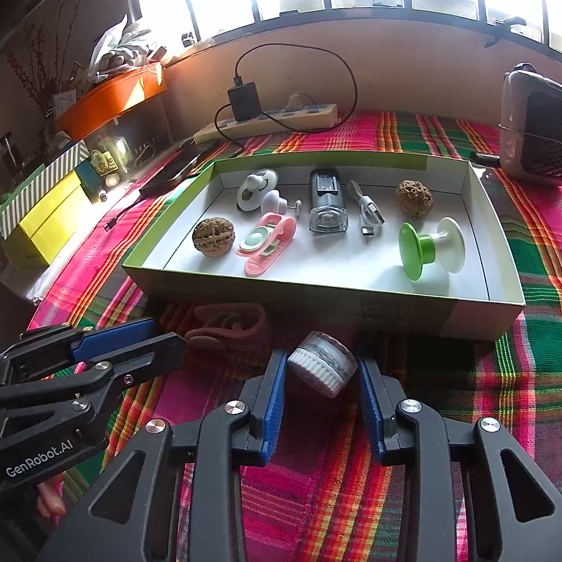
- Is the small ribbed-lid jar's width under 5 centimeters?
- Yes.
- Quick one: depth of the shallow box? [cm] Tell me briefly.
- Looks like 14.8 centimeters.
